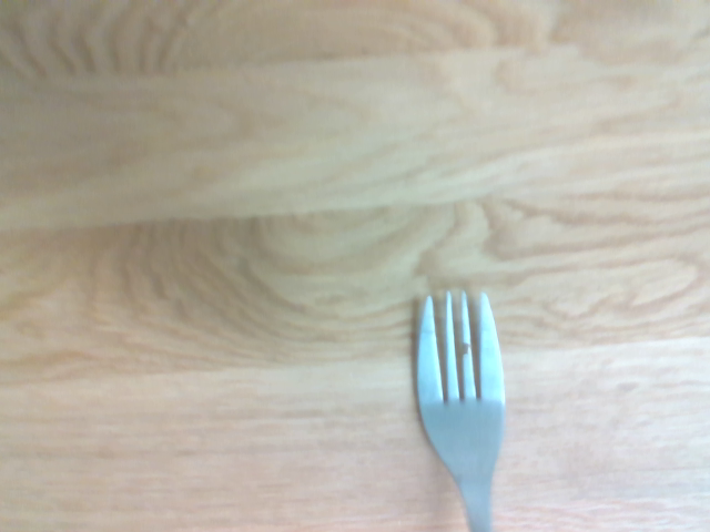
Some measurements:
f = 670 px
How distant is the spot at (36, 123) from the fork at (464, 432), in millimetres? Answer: 173 mm
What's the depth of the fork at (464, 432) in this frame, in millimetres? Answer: 220 mm
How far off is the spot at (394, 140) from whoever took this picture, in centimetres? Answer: 22.3 cm
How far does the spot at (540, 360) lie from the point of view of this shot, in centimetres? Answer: 22.3 cm
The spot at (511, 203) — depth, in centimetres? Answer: 22.3 cm
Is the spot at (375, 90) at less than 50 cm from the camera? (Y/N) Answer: Y
